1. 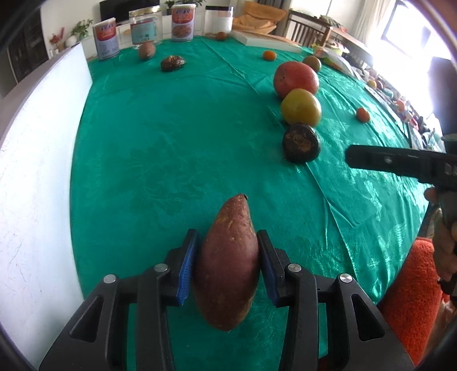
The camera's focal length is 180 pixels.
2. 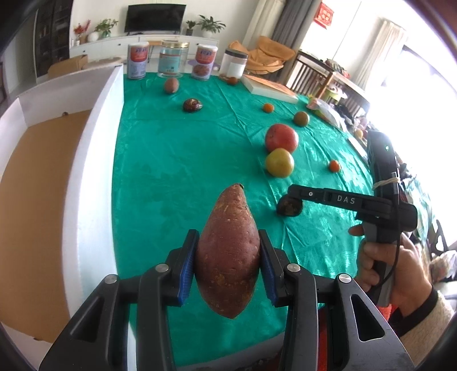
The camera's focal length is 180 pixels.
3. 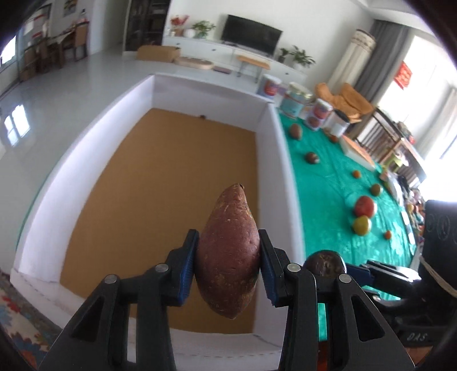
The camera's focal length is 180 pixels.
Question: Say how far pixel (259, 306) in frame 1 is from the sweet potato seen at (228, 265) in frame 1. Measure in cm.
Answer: 5.8 cm

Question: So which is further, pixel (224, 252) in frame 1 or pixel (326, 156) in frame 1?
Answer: Pixel (326, 156) in frame 1

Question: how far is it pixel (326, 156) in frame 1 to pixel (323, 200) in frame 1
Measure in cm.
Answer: 6.4 cm

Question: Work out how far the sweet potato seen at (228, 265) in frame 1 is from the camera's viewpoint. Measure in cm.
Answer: 8.6 cm

